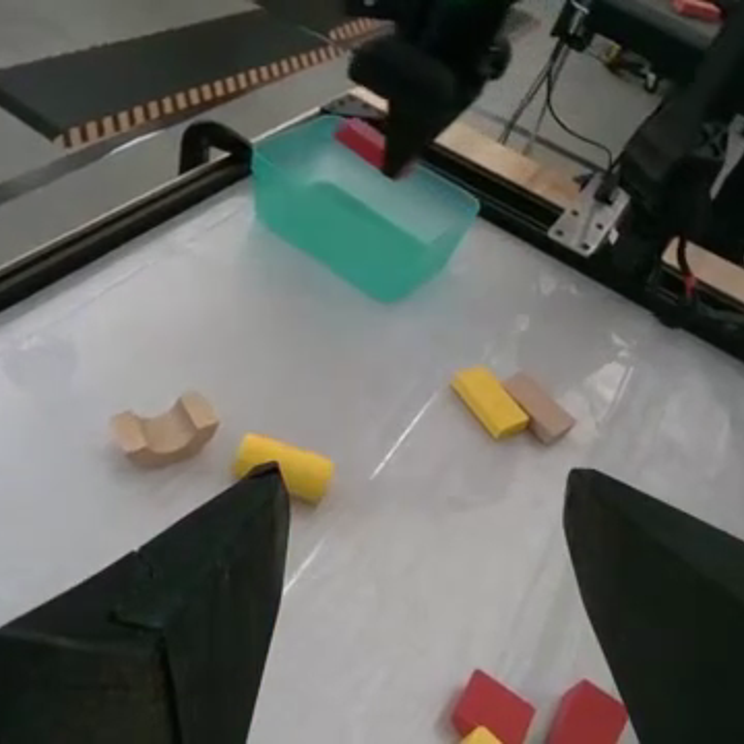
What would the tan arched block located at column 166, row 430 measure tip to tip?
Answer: 2.4 in.
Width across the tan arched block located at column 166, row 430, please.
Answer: 1.3 in.
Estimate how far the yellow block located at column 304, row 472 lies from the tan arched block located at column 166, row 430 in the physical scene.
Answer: 3.7 in.
